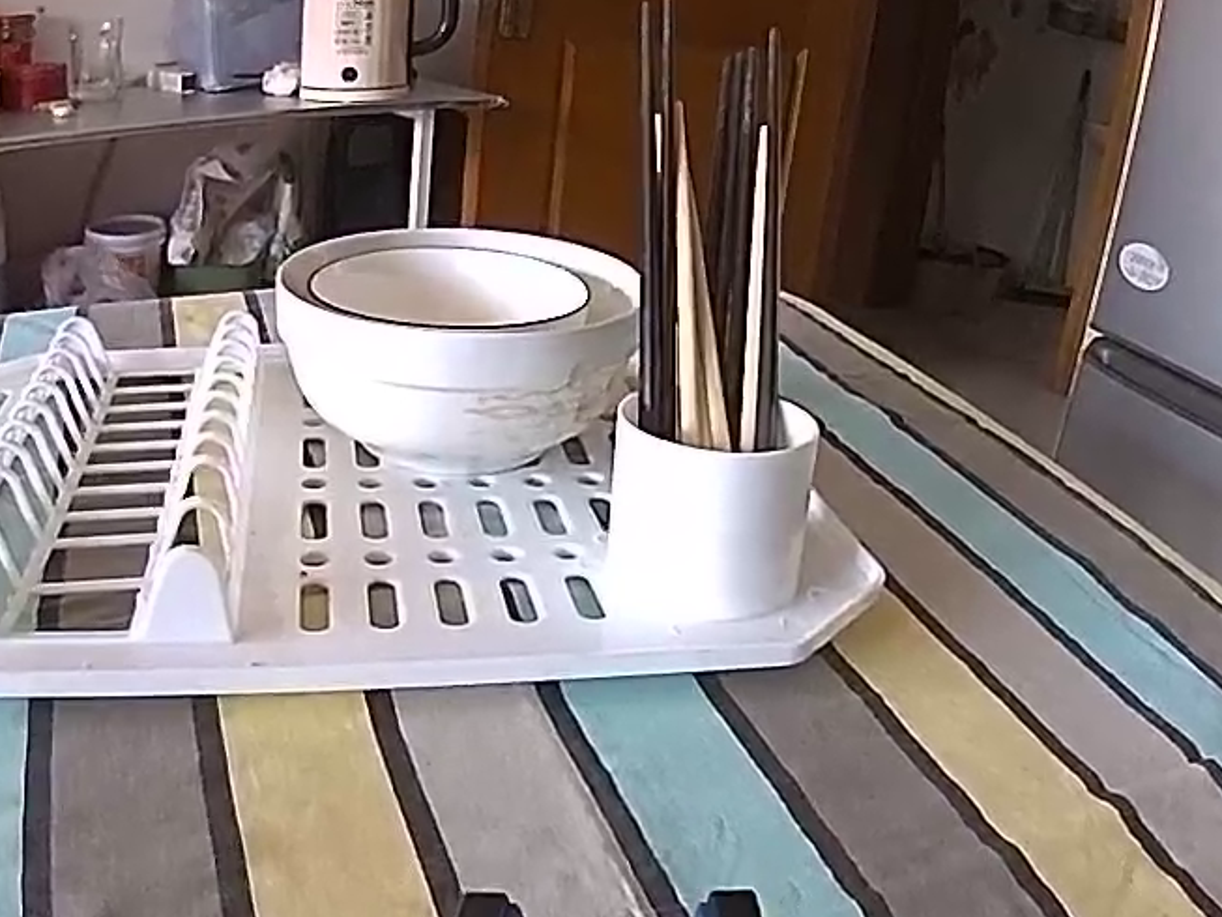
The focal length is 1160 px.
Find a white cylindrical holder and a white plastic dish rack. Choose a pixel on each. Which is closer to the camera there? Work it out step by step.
White cylindrical holder: at (710, 530), depth ~ 36.7 cm
White plastic dish rack: at (66, 523), depth ~ 40.6 cm
Depths: 36.7 < 40.6
Answer: white cylindrical holder
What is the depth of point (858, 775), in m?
0.339
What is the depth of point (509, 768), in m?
0.323
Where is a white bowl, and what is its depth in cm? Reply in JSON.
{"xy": [429, 395], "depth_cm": 41.7}
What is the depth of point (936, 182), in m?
3.441
